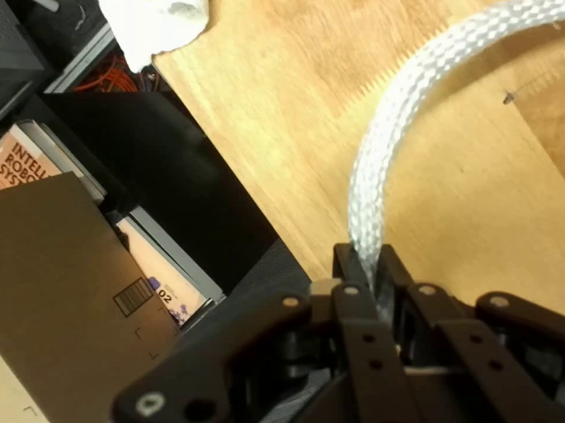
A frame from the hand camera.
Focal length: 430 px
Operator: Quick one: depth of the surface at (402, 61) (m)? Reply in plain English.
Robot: In camera coordinates, the surface at (402, 61) has a depth of 0.225 m.
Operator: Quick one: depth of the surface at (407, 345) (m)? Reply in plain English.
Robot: In camera coordinates, the surface at (407, 345) has a depth of 0.126 m.
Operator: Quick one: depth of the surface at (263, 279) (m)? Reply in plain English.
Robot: In camera coordinates, the surface at (263, 279) has a depth of 1.303 m.
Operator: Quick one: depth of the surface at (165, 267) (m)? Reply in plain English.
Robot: In camera coordinates, the surface at (165, 267) has a depth of 0.717 m.
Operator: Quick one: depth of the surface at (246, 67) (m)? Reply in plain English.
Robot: In camera coordinates, the surface at (246, 67) has a depth of 0.249 m.
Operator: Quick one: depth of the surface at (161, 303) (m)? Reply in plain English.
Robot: In camera coordinates, the surface at (161, 303) has a depth of 0.728 m.
